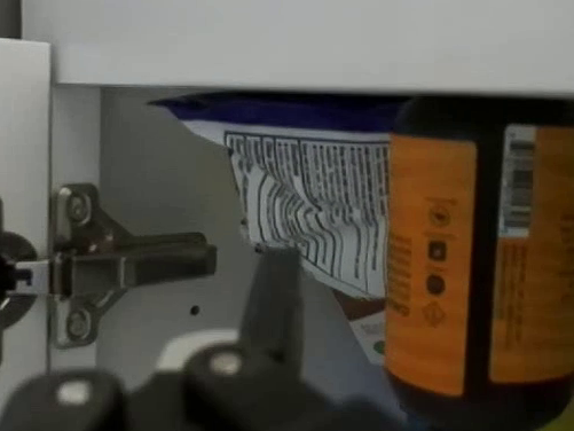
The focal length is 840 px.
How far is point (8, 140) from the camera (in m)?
0.30
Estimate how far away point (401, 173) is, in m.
0.20
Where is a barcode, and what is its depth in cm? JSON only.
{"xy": [516, 197], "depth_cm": 18.6}
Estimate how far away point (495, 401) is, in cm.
19.1
